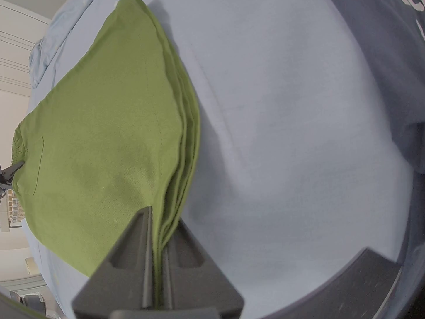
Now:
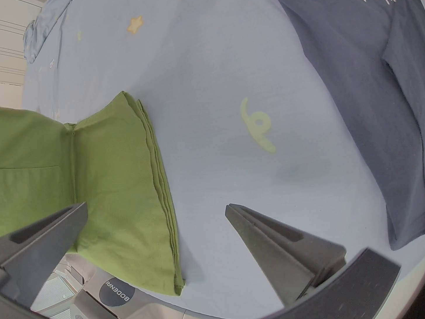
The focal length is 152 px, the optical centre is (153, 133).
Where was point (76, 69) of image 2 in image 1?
hidden
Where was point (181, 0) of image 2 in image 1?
[234, 144]
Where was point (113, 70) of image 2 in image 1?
hidden
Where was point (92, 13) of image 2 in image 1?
hidden
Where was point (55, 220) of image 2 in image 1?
on the gripper
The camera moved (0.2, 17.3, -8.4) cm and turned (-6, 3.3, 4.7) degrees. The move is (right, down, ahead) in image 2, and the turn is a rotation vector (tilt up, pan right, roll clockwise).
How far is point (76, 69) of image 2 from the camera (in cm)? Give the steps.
Match in image 1: hidden, so can't triangulate
Estimated depth ≈ 32.9 cm
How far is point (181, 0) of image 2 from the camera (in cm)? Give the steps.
Match in image 1: (234, 144)
Lens distortion: too large to triangulate
Estimated depth ≈ 16.2 cm
